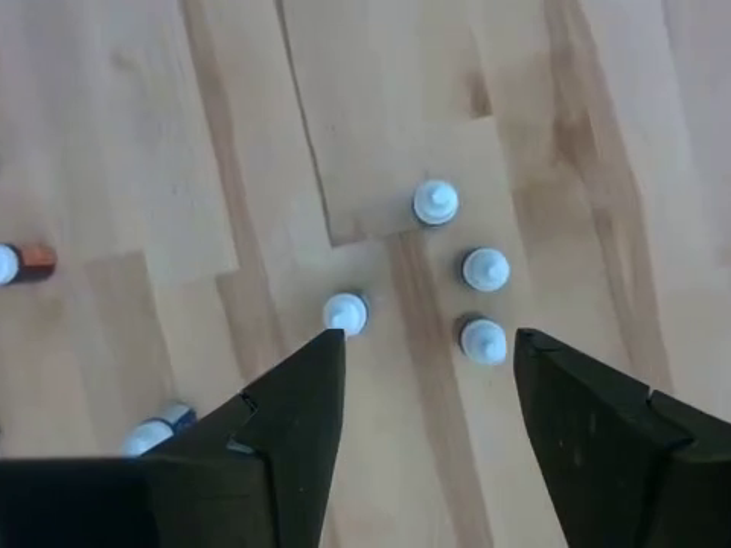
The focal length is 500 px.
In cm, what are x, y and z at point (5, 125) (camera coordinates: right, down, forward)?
(-17.0, -7.0, 24.1)

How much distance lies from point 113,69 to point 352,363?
17.8 cm

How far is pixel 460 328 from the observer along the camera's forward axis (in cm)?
23.2

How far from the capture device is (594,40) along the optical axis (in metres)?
0.224

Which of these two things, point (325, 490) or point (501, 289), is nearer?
point (325, 490)

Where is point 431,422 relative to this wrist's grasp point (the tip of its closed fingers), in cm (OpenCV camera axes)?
(1.5, 5.2, 12.6)

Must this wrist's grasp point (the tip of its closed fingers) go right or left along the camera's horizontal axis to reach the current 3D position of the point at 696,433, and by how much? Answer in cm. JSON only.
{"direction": "right", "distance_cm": 2.7}

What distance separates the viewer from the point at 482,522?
0.769 feet

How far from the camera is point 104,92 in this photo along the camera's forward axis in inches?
9.35

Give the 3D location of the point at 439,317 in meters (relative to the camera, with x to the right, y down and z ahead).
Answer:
(0.035, 0.020, 0.232)

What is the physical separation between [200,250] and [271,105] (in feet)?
0.249

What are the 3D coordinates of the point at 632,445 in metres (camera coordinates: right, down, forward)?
(0.037, 0.023, 0.065)

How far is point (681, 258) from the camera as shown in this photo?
8.86 inches

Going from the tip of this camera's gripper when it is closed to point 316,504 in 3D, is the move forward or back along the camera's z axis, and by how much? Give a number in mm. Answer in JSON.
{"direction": "back", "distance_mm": 28}

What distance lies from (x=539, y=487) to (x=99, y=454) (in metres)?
0.212

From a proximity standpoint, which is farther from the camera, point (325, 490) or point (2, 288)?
point (2, 288)

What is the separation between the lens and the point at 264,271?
23.6 centimetres

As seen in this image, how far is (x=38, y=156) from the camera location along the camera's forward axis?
0.240 metres

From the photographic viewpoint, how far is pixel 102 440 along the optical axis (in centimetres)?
24.3

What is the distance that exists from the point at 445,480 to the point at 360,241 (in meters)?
0.121

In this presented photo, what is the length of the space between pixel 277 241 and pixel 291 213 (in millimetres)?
14

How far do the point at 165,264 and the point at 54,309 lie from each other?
0.191 ft

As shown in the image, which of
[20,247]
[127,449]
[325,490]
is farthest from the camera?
[20,247]

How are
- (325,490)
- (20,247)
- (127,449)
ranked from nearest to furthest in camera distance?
(325,490)
(127,449)
(20,247)

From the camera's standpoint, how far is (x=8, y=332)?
0.244 metres

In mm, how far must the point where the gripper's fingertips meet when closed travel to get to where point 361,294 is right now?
127

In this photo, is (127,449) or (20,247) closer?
(127,449)
